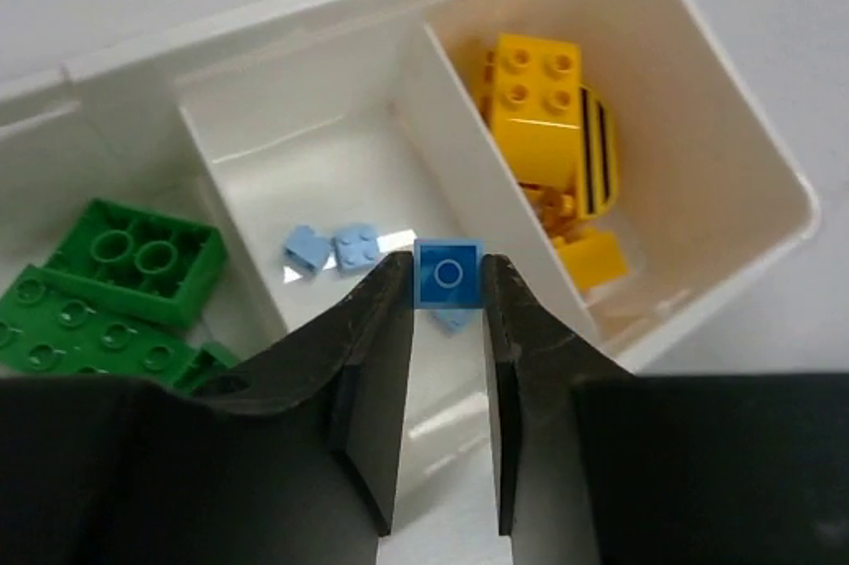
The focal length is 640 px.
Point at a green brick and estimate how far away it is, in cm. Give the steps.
Pixel: (144, 264)
Edge pixels: (122, 313), (147, 212)
Size in the image = sqrt((147 - 122)^2 + (313 - 212)^2) = 104 px
True size: about 3.5 cm
Depth = focal length * true size / size in the image = 640 * 3.5 / 104 = 21.5 cm
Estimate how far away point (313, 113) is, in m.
0.25
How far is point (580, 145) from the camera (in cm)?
26.8
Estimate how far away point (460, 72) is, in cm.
27.2
